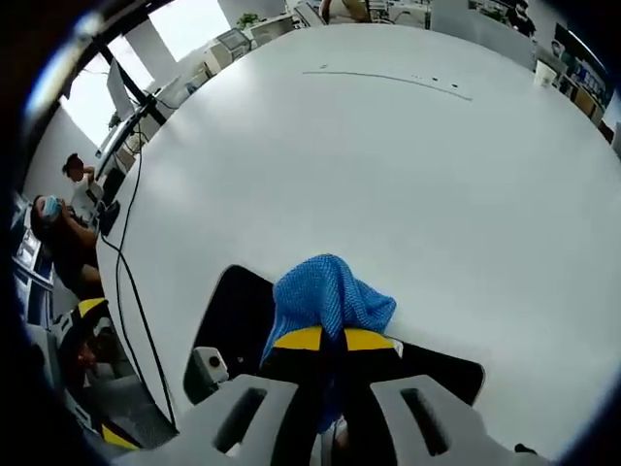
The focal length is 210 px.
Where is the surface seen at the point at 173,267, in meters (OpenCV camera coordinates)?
(-0.171, 0.037, 0.186)

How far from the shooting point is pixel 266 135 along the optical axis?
23.2cm

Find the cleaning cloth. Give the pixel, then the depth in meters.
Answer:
(328, 297), 0.109 meters

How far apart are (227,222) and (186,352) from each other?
143 mm

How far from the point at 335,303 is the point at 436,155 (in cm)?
17.0

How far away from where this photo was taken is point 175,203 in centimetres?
22.8

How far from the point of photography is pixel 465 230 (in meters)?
0.137

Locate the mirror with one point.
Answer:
(238,316)

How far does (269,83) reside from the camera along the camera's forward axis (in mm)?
312

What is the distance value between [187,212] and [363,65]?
0.383 metres

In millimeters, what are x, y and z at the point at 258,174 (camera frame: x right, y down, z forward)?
(-69, -66, 205)

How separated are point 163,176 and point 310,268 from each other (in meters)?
0.339

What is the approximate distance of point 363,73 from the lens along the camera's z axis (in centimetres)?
26.3

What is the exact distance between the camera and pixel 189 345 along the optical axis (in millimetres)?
147

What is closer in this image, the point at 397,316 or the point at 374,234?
the point at 397,316

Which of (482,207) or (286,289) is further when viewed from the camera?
(482,207)

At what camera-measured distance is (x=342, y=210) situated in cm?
16.7

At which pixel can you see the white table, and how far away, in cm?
[388,166], 17.5 cm

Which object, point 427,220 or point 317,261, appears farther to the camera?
point 427,220

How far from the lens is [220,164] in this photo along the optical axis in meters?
0.231
